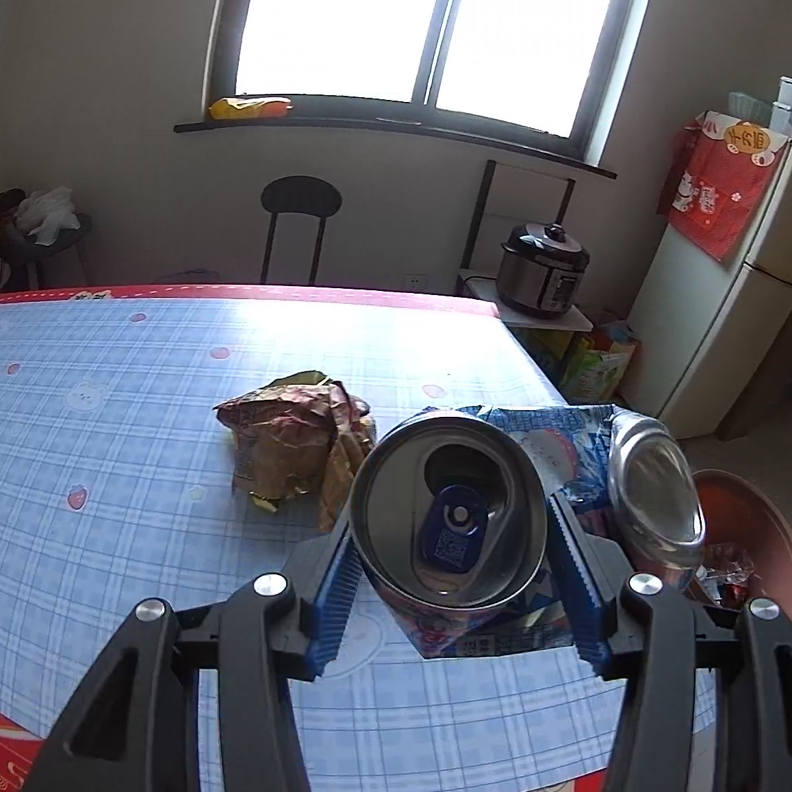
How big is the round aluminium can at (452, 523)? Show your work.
True size: about 5.1 cm
Edges: (388, 434), (509, 603)
Size in the image = sqrt((509 - 388)^2 + (603 - 434)^2) = 208 px
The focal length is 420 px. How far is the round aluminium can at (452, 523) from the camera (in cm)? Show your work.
Distance from the camera = focal length * true size / size in the image = 420 * 5.1 / 208 = 10.3 cm
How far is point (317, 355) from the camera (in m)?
0.49
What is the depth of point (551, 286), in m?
1.25
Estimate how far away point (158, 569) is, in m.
0.25
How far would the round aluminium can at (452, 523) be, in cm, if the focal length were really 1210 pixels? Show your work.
Distance from the camera = focal length * true size / size in the image = 1210 * 5.1 / 208 = 29.7 cm
